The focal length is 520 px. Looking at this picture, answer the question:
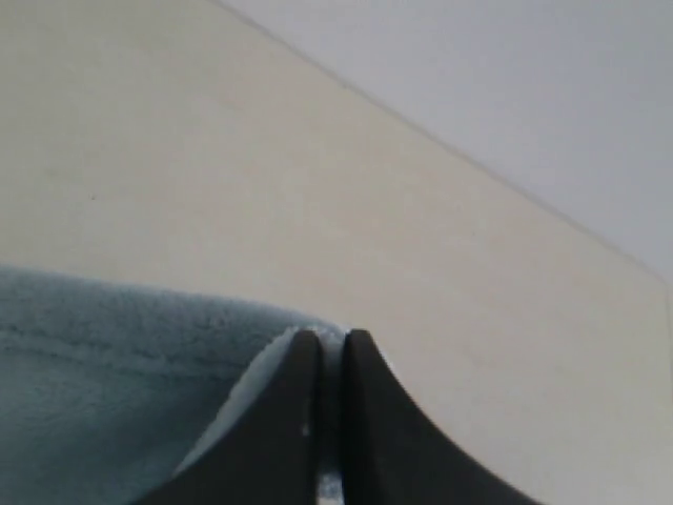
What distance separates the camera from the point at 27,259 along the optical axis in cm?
26.0

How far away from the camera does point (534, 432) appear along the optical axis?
0.368m

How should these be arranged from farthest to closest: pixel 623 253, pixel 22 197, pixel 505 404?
pixel 623 253 → pixel 505 404 → pixel 22 197

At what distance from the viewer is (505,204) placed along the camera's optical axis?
449 millimetres

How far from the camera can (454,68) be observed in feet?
1.225

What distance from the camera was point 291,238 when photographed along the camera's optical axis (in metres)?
0.337

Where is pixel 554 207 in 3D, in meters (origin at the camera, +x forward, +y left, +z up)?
(0.467, -0.197, 0.021)

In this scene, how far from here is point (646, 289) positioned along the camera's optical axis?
49.5cm

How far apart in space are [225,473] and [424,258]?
32.9cm

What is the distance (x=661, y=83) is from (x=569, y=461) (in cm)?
26.5

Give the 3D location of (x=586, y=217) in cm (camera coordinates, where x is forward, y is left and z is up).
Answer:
(46.6, -22.4, 1.3)

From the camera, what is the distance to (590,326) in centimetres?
43.9

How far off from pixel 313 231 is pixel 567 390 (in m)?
0.232

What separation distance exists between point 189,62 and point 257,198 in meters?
0.105

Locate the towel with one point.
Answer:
(105, 369)

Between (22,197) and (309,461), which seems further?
(22,197)

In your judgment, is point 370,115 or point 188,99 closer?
point 188,99

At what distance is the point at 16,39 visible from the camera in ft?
0.991
